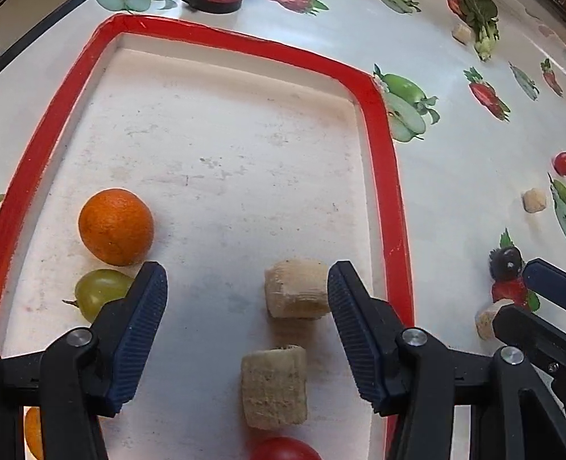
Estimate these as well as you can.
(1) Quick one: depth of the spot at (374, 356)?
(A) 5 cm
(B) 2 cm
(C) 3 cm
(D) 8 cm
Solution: (D) 8 cm
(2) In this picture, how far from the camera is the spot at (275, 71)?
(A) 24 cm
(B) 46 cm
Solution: (A) 24 cm
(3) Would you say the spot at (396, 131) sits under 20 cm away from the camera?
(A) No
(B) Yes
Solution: (A) No
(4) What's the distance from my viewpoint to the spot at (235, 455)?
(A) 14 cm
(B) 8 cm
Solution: (A) 14 cm
